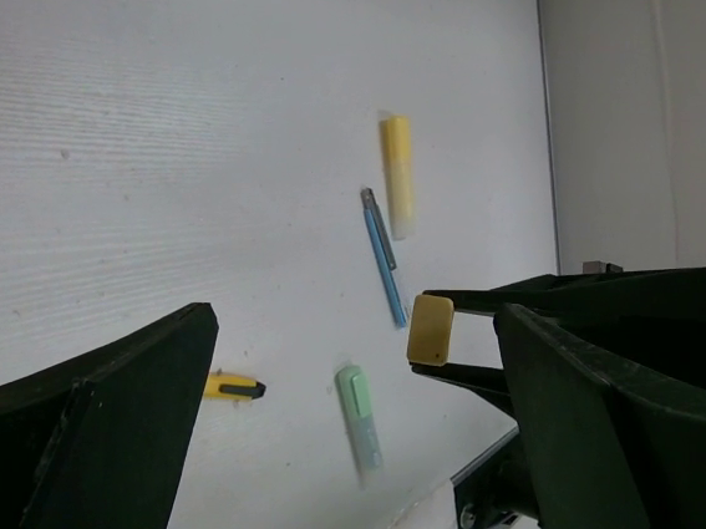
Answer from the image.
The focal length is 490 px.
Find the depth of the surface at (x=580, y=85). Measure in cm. 75.3
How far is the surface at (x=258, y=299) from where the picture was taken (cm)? 37.9
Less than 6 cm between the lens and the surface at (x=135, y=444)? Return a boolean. false
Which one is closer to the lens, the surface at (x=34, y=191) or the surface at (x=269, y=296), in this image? surface at (x=34, y=191)
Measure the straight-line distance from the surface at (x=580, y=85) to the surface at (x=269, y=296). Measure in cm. 64.4
